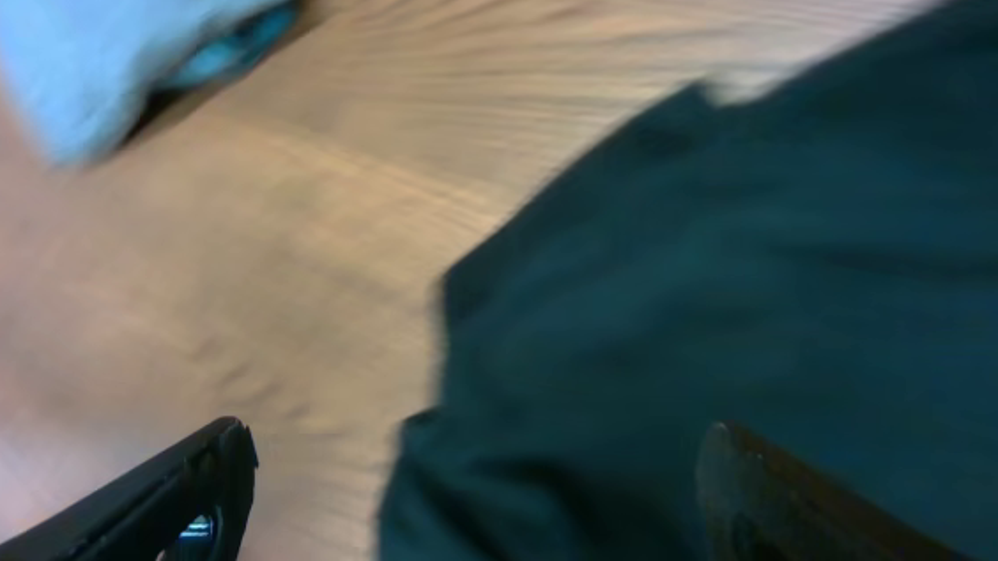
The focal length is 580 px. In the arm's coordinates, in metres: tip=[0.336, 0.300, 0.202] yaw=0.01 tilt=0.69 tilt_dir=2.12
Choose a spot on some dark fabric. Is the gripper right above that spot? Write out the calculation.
Dark fabric: at (768, 271)
Spot straight below the gripper: (638, 370)
Error right in the image ≈ 0.060 m
Error up in the image ≈ 0.047 m
Image right, in the arm's axes = (cos(yaw), sin(yaw)) = (cos(0.01), sin(0.01)) = (1.000, 0.010)
Image up, in the arm's axes = (-sin(yaw), cos(yaw)) = (-0.010, 1.000)
Move = error right × image right + error up × image up = 0.060 × (1.000, 0.010) + 0.047 × (-0.010, 1.000) = (0.060, 0.048) m
Target = tip + move = (0.336, 0.300) + (0.060, 0.048) = (0.396, 0.348) m
Distance to move = √(0.060² + 0.048²) = 0.077 m
Lined up (within 0.02 m)? 0.077 ≥ 0.02, so no
